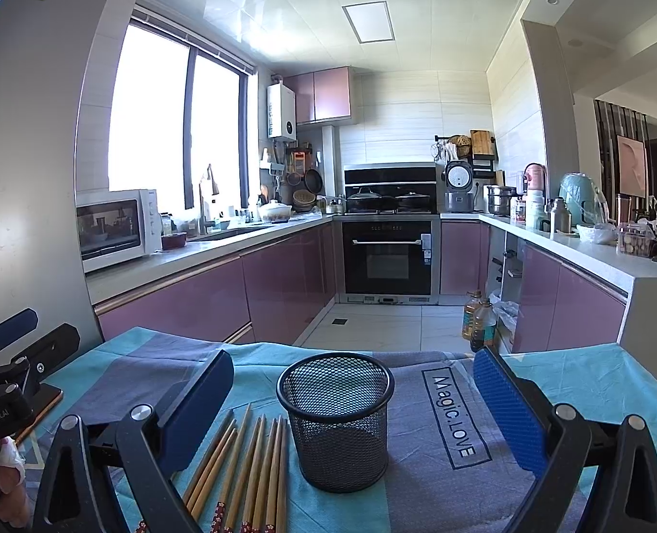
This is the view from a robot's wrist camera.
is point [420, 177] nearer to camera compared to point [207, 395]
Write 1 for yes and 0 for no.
0
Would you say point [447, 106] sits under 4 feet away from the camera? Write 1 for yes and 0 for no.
0
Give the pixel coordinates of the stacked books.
not found
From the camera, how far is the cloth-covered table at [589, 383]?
0.8 feet
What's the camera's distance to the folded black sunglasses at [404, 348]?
not in view
